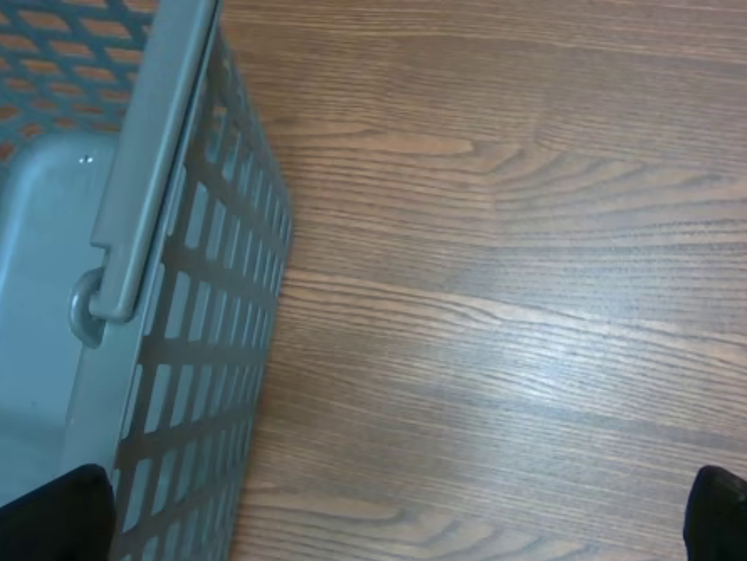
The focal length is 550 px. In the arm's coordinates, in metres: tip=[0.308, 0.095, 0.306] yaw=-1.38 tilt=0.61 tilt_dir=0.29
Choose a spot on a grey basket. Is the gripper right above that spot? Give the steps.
Grey basket: at (69, 246)
Spot straight below the gripper: (419, 413)
Error right in the picture ~ -0.282 m
Error up in the picture ~ 0.130 m
Picture right, in the arm's axes = (cos(yaw), sin(yaw)) = (cos(-1.38), sin(-1.38)) = (0.190, -0.982)
Picture up, in the arm's axes = (-sin(yaw), cos(yaw)) = (0.982, 0.190)
Move = error right * picture right + error up * picture up = -0.282 * (0.190, -0.982) + 0.130 * (0.982, 0.190) = (0.074, 0.302) m
Goal = tip + move = (0.308, 0.095) + (0.074, 0.302) = (0.382, 0.397) m
Distance to move = sqrt(0.074**2 + 0.302**2) = 0.311 m
Lined up (within 0.02 m)? 0.311 >= 0.02, so no
